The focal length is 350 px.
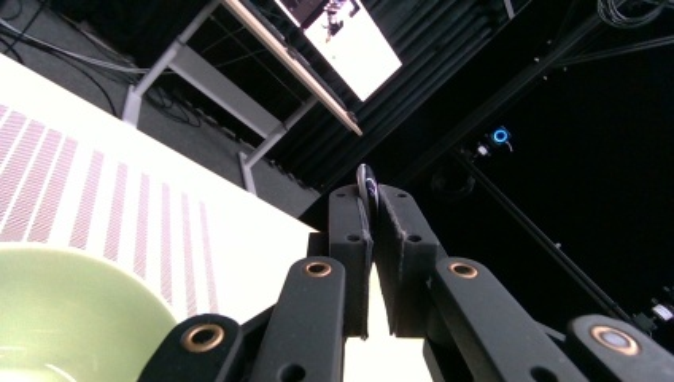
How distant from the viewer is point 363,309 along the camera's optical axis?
0.081 m

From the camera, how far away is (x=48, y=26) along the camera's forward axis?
1.543 metres

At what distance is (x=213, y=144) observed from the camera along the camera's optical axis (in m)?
2.052

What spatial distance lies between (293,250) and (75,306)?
0.335 metres

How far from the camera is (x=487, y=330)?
0.177 ft

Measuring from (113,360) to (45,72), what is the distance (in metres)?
1.625

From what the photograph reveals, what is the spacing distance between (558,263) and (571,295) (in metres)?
0.112

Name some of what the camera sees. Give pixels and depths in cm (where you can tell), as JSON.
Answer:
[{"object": "green bowl", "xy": [72, 317], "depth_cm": 17.0}, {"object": "grey striped placemat", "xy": [96, 207], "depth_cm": 27.6}, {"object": "white spoon", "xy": [366, 182]}]

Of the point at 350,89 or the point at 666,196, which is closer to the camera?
the point at 666,196

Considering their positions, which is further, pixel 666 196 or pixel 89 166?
pixel 666 196

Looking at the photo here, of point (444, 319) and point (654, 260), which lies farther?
point (654, 260)

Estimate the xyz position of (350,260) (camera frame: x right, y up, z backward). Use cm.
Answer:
(0.4, -1.6, -8.0)

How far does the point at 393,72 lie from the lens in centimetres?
211.3

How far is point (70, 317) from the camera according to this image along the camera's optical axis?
0.557ft

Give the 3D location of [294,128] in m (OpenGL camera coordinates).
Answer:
(-0.286, 0.440, -2.439)

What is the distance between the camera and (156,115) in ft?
5.781

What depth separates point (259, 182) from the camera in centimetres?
220.5
